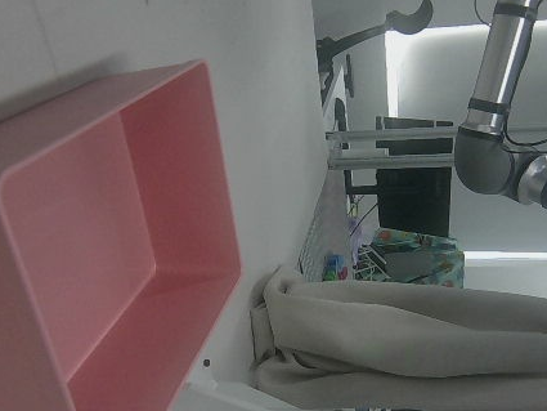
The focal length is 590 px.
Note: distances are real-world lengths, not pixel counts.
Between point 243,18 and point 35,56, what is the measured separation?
23.08 inches

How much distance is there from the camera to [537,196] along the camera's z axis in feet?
4.01

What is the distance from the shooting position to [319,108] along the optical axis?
1.70m

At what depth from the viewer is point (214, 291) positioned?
63.0cm

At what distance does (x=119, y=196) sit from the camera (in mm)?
609

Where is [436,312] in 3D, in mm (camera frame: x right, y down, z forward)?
(291, 190, 1035)

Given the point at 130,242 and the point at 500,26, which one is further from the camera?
the point at 500,26

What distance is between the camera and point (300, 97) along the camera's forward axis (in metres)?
1.45

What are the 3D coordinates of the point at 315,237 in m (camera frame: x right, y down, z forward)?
(0.117, 0.088, 1.624)

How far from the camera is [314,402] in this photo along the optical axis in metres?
0.99

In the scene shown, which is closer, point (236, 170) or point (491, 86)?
point (236, 170)

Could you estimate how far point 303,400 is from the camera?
0.99 m

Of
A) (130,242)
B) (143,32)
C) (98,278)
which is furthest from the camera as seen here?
(143,32)

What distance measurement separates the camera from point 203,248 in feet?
2.16

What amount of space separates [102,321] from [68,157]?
159 mm

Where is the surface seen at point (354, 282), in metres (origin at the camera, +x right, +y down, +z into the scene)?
(0.149, 0.141, 1.074)

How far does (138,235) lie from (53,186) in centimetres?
14.9

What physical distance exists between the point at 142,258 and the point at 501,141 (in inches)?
33.48

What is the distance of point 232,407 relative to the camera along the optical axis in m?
0.65

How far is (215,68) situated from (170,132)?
1.024 feet

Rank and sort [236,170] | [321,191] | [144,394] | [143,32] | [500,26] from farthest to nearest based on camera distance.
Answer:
1. [321,191]
2. [500,26]
3. [236,170]
4. [143,32]
5. [144,394]

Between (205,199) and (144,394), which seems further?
(205,199)

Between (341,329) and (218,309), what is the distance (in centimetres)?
41.9
